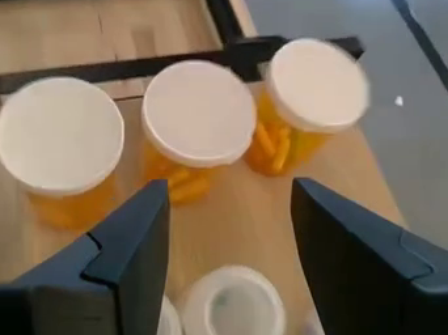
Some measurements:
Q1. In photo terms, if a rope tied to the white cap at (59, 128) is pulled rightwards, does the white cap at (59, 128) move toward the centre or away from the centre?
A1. toward the centre

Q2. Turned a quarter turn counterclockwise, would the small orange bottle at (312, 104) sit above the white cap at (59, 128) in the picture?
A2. yes

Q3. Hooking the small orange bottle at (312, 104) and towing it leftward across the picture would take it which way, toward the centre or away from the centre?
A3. toward the centre

